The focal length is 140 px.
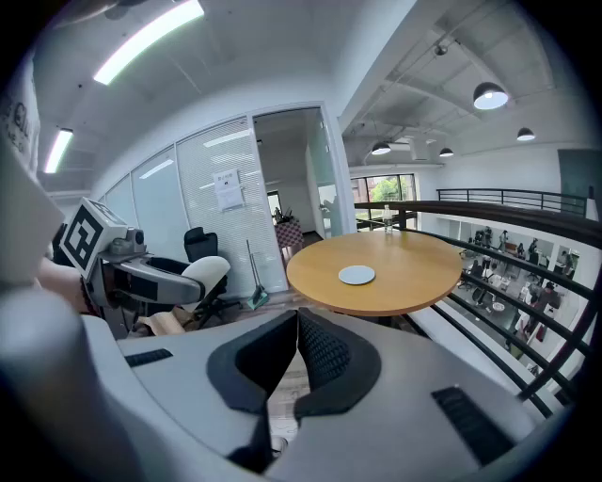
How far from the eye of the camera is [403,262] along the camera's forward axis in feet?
1.884

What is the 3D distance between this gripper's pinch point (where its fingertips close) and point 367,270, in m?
0.572

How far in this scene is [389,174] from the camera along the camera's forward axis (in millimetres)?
4739

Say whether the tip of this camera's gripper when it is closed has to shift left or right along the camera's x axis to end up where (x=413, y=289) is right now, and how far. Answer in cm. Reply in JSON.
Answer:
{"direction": "right", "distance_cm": 39.2}

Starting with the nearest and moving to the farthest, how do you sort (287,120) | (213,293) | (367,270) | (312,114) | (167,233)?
(367,270) < (213,293) < (167,233) < (312,114) < (287,120)

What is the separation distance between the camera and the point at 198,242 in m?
1.460

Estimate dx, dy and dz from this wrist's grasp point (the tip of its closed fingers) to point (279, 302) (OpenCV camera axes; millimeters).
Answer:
(-243, 728, 1515)

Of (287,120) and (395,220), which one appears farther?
(395,220)

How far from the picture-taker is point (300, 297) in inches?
64.27

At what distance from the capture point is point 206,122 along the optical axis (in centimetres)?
132.7

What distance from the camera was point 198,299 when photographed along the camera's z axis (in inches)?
4.99

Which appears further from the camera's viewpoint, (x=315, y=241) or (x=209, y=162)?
(x=315, y=241)

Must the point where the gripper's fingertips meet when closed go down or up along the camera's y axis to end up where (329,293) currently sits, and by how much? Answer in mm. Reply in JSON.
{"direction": "down", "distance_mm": 154}

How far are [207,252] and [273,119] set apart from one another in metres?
3.416

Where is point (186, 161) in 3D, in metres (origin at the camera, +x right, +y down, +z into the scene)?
(-1.503, -1.014, 1.441)

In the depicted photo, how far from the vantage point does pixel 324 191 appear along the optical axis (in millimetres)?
2197

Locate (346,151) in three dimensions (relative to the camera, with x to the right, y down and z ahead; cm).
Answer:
(150.8, -285.2, 410.5)

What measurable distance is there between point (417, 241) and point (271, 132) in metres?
4.100

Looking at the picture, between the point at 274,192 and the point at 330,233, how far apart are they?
2819 mm

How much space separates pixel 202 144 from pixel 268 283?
2.050m

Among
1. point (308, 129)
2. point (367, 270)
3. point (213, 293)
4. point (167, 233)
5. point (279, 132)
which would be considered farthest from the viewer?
point (279, 132)

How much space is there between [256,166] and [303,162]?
3029 mm

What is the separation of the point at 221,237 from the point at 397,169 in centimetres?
615.6

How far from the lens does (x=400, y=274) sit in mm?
499

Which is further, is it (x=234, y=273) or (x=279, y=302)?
(x=234, y=273)

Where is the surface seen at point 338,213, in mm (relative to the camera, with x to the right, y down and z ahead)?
(502, -333, 1843)

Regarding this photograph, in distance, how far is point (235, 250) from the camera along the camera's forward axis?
172.7 cm
